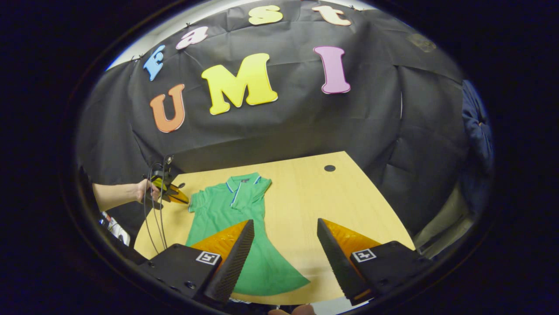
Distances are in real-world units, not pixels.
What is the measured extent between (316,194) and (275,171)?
264mm

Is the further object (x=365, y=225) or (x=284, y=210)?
(x=284, y=210)

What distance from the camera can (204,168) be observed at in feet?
2.607

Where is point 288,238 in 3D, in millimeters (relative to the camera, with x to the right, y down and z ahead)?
(23, 248, 347)

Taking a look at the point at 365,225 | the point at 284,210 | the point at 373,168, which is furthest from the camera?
the point at 373,168

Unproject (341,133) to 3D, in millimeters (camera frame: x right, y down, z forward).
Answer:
(328, -169, 684)

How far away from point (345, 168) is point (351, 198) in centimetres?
21.4

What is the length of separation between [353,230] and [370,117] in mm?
636

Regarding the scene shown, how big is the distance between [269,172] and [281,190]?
0.166m

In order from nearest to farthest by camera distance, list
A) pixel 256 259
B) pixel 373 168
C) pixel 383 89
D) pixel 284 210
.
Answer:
pixel 256 259, pixel 284 210, pixel 383 89, pixel 373 168

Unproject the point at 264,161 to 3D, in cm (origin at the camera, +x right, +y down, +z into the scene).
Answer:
(-8.5, 0.0, 77.6)

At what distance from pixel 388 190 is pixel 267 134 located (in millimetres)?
898

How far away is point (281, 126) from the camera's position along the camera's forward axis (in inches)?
26.23

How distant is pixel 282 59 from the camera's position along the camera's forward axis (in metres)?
0.494

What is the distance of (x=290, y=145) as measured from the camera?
72.4 centimetres

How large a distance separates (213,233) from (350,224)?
1.439ft

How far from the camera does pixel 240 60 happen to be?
1.605 feet

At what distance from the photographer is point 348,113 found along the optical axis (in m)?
0.621

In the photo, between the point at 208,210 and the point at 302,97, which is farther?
the point at 302,97

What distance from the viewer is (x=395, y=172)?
66.8 centimetres

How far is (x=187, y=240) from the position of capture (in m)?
0.339

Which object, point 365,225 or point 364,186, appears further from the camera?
point 364,186

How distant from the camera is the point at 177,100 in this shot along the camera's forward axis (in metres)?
0.559
